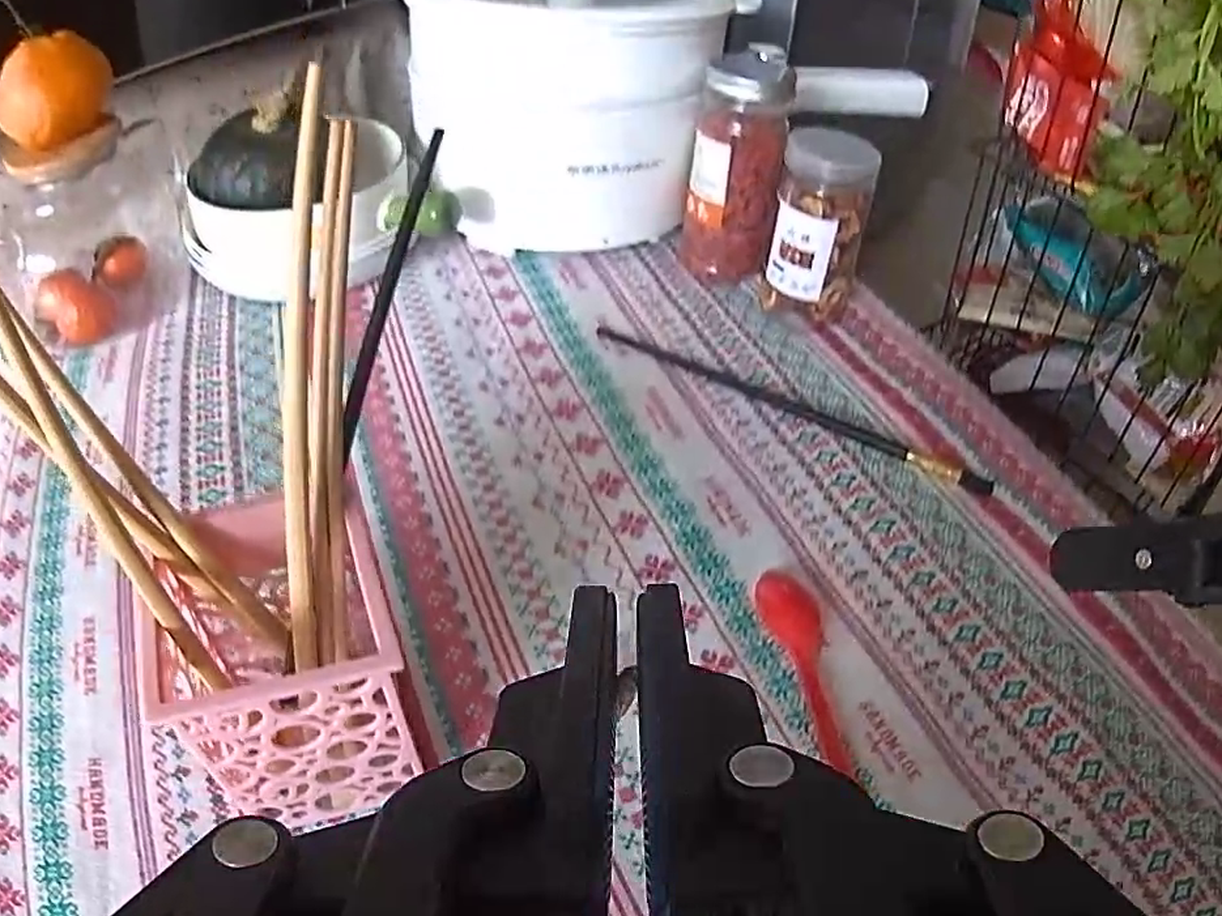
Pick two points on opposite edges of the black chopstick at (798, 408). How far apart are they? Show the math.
Actual span ≈ 25.5 cm
Endpoints: (600, 325), (994, 491)
Apparent span = sqrt((994 - 600)^2 + (491 - 325)^2) = 428 px
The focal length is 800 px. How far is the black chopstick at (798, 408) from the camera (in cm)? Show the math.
Distance from the camera = focal length * actual span / apparent span = 800 * 25.5 / 428 = 47.7 cm
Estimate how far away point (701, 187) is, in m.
0.520
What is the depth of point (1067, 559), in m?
0.204
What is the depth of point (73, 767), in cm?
24.6
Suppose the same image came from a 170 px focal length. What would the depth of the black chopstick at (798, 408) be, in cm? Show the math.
Distance from the camera = focal length * actual span / apparent span = 170 * 25.5 / 428 = 10.1 cm
